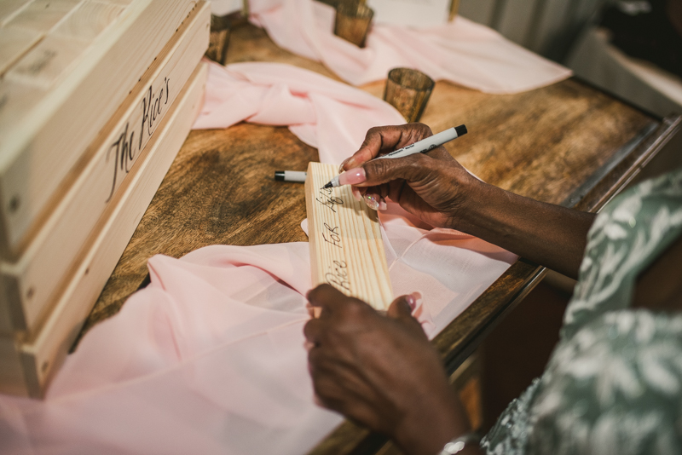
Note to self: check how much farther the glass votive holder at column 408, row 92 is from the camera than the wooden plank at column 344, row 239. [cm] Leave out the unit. 18.2
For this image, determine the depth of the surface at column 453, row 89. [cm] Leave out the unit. 82.1
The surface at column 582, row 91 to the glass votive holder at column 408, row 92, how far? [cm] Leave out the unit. 33.4
